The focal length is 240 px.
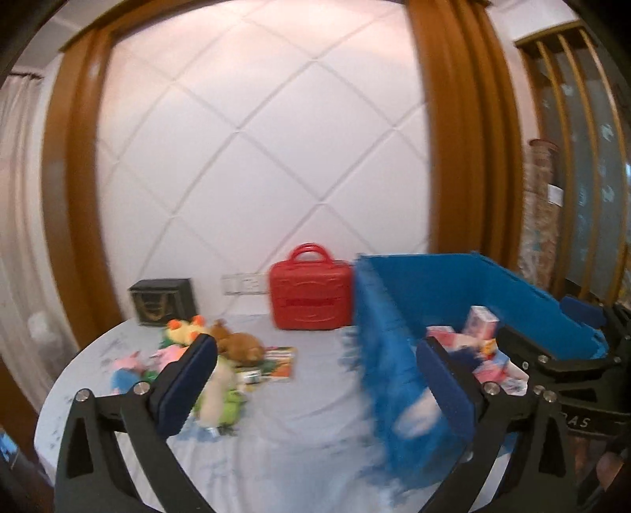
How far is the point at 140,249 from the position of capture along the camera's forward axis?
0.87 metres

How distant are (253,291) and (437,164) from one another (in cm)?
86.6

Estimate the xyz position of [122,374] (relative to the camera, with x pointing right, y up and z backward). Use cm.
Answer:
(-51.6, -29.0, -45.3)

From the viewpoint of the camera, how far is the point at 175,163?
78.1 centimetres

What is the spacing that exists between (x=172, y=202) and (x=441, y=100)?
112.5 cm

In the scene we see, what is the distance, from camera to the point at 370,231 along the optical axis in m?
0.91

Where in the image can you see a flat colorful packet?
[282, 361]

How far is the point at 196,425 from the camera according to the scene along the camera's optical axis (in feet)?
1.44

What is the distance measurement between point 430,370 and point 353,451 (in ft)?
1.47

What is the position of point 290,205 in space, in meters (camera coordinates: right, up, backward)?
(-0.086, 0.225, -0.867)

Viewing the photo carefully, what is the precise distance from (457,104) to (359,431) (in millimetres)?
1102

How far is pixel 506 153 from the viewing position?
2.269 ft

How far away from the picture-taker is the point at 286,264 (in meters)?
0.82

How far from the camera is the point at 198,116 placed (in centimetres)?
73.1

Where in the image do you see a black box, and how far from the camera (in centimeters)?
(162,300), 80.9 centimeters

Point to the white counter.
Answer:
[284, 426]

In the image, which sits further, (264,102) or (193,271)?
(193,271)

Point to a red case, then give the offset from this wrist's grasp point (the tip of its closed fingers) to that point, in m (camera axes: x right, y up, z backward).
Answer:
(312, 294), offset (-0.006, -0.057, -0.658)

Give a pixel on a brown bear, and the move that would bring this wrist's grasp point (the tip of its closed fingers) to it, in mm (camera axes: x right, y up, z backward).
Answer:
[239, 345], offset (-207, -185, -495)

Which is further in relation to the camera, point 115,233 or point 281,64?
point 115,233

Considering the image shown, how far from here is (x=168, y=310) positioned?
825 millimetres
